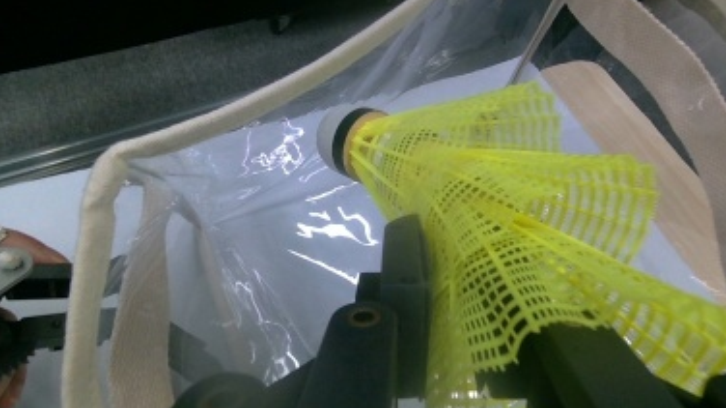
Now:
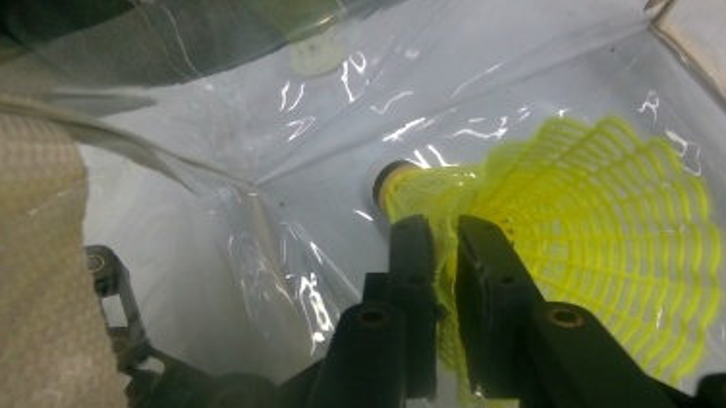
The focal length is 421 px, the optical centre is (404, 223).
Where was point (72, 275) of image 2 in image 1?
moved
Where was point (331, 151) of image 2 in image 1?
[270, 206]
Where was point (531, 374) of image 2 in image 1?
on the gripper
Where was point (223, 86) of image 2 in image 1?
[194, 153]
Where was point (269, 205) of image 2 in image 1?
[223, 239]
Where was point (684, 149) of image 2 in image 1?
hidden
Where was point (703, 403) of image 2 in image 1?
on the gripper
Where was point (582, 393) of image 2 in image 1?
on the gripper
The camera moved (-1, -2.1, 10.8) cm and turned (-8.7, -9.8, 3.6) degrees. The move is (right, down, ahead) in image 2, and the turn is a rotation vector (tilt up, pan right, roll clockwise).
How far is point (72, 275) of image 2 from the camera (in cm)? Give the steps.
Match in image 1: it moved, so can't triangulate
Estimated depth ~ 6.6 cm
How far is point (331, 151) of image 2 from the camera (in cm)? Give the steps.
Match in image 1: (270, 206)
Lens distortion: small
Without the rotation = (270, 206) rotated by (8.7, 9.8, -3.6) degrees = (342, 149)
Shift in x = 342 - 331 = 11 px
Pixels from centre = 342 - 404 = -62 px
Depth = (focal length * move right - pixels from centre * move ahead) / shift = (421 * (-1) - (-62) * 10.8) / 11 = (-421 - (-669.6)) / 11 = 248.6 / 11 = 22.6 cm
